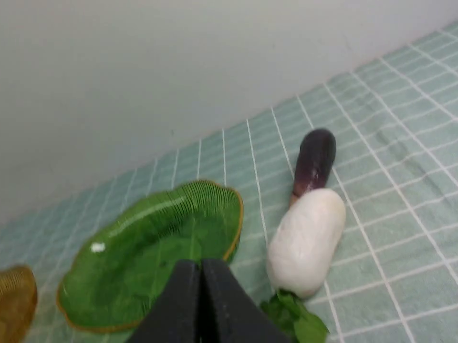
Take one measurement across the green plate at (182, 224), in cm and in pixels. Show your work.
Physical size ≈ 24.3 cm
Edges: (64, 314), (237, 192)
Apparent size = √((237 − 64)² + (314 − 192)²) = 212 px
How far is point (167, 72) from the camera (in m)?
0.745
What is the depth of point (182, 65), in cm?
73.8
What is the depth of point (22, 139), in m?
0.821
